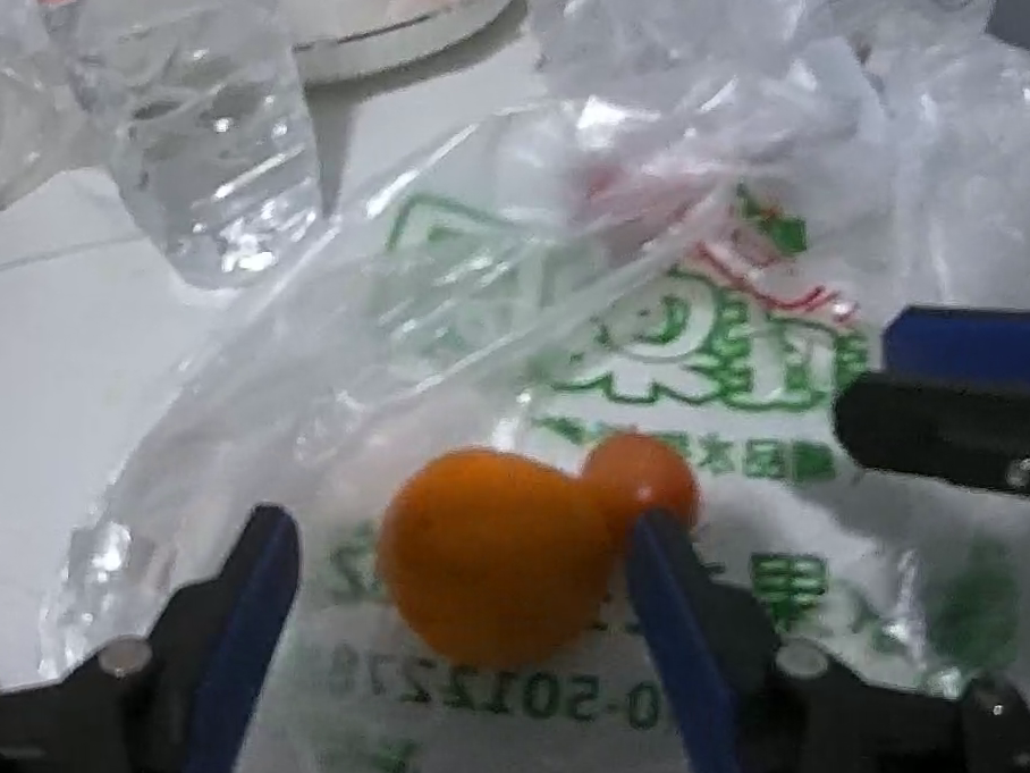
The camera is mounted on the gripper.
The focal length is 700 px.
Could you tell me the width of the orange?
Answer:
1.7 in
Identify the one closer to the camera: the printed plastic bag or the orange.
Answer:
The orange
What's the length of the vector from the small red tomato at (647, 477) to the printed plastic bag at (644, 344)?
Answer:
2.4 in
